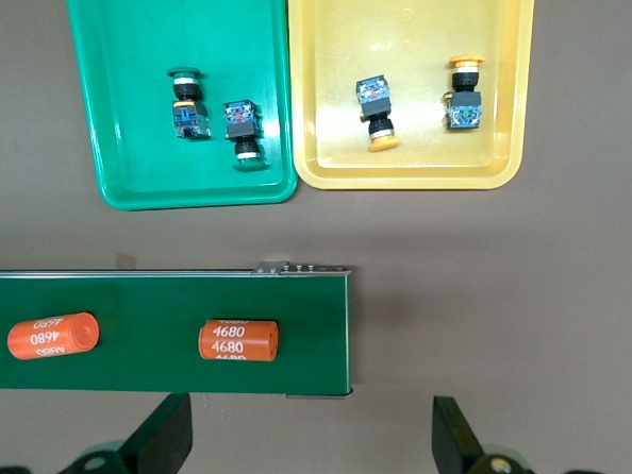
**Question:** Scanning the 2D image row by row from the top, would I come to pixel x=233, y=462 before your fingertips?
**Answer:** No.

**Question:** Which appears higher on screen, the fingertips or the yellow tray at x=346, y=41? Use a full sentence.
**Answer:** In the image, the yellow tray at x=346, y=41 appears higher than the fingertips.

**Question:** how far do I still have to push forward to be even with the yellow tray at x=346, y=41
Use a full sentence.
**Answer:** Looking down the gripper's axis, the fingertips are behind the yellow tray at x=346, y=41 by 35.3 centimetres.

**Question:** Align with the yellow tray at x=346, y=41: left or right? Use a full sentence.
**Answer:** To center on the yellow tray at x=346, y=41, the arm must translate right.

